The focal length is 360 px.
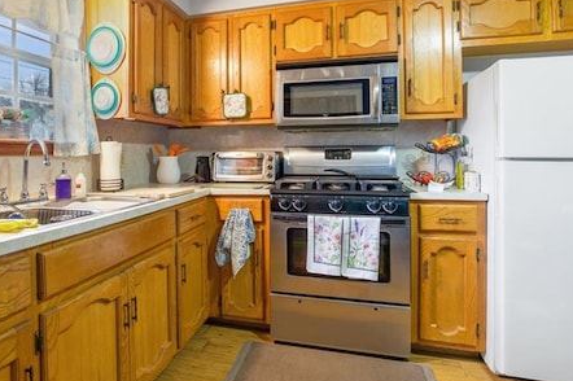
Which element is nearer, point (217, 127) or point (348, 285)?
point (348, 285)

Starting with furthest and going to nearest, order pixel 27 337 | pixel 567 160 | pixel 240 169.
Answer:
pixel 240 169, pixel 567 160, pixel 27 337

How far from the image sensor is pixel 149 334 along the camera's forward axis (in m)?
1.64

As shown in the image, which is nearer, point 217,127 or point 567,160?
point 567,160

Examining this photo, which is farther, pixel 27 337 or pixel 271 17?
pixel 271 17

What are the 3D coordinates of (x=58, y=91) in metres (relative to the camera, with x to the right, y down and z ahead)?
(-1.24, -0.54, 1.78)

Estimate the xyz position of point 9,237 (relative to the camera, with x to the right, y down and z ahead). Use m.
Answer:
(-0.77, 0.13, 0.93)

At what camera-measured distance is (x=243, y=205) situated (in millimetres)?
2299

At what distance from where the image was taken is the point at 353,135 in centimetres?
277

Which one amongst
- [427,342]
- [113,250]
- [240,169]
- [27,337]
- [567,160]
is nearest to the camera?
[27,337]

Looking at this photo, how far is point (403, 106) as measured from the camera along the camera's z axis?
247 cm

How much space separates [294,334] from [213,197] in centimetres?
96

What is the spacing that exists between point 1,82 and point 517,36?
2895 millimetres

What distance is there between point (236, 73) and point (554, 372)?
2422 millimetres

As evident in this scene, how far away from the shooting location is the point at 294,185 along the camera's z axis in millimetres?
2355

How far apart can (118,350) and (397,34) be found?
93.6 inches

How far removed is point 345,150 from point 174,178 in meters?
1.28

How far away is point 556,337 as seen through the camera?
6.49ft

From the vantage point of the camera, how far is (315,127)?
101 inches

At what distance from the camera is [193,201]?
2069 millimetres

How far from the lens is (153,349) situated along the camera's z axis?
5.50 feet

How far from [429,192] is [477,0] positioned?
4.16 ft

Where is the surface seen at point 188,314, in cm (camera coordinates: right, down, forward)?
(-56, 68, 203)
